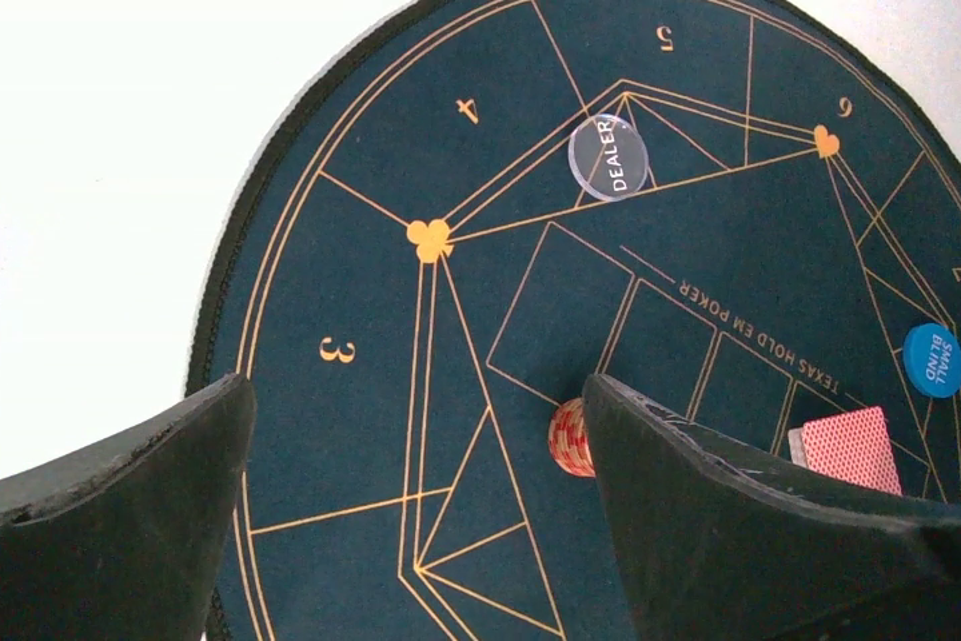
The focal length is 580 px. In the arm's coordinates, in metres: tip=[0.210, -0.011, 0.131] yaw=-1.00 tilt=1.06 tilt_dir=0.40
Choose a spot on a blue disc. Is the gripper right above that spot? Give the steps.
Blue disc: pixel (930, 350)
Where the gripper would land: (338, 399)
Offset right in the picture ≈ 0.398 m
Offset up in the picture ≈ 0.032 m
Picture right, in the arm's axes = (cos(yaw), sin(yaw)) = (cos(-1.00), sin(-1.00)) = (0.540, -0.841)
Picture up, in the arm's axes = (-sin(yaw), cos(yaw)) = (0.841, 0.540)
Move = offset right × picture right + offset up × picture up = 0.398 × (0.540, -0.841) + 0.032 × (0.841, 0.540) = (0.242, -0.317) m
Target = tip + move = (0.210, -0.011) + (0.242, -0.317) = (0.452, -0.328) m
Distance to move = √(0.242² + (-0.317)²) = 0.399 m
Lined up (within 0.02 m)? 0.399 ≥ 0.02, so no
